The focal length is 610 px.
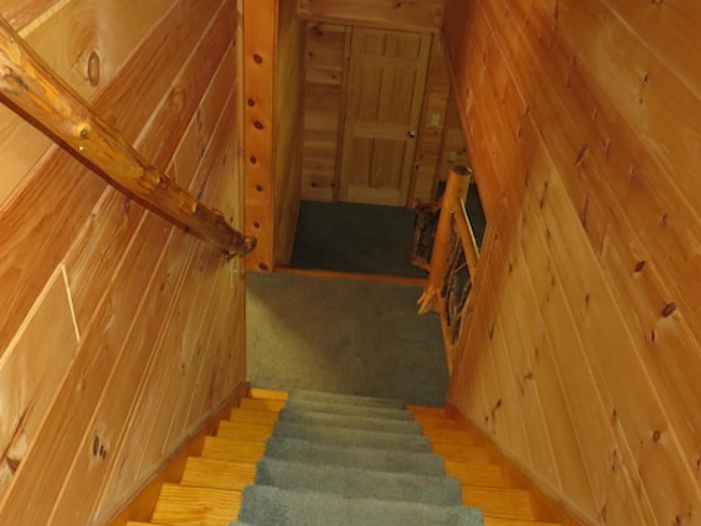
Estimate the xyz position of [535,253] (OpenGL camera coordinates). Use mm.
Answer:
(627, 34, -2117)

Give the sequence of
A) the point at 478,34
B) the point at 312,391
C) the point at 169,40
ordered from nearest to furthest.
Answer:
the point at 169,40 < the point at 478,34 < the point at 312,391

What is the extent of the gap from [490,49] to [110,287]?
249cm

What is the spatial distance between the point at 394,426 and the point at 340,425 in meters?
0.29

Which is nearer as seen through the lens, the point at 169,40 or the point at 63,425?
the point at 63,425

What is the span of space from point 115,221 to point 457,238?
356cm

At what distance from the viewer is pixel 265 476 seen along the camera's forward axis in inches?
86.5

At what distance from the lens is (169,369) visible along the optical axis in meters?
1.88

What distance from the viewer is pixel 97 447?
4.31 ft

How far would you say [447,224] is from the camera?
4579 millimetres

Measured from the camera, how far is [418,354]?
4.54 meters

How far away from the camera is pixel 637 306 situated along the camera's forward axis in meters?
1.35

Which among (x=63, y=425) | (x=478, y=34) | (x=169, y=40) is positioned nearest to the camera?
(x=63, y=425)

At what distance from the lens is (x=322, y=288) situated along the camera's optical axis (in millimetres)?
4946

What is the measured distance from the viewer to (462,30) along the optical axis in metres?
4.01

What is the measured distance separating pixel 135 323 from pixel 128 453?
350 millimetres

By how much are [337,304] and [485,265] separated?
6.84ft

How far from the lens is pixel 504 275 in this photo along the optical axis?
2559 millimetres

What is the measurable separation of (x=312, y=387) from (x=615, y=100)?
3195 mm

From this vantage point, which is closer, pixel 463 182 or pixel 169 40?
pixel 169 40

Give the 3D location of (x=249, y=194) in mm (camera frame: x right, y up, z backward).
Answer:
(-726, 489, -4341)

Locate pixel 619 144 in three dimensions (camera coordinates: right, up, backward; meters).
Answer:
(0.64, 0.28, -1.48)

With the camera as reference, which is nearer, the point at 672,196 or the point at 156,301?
the point at 672,196
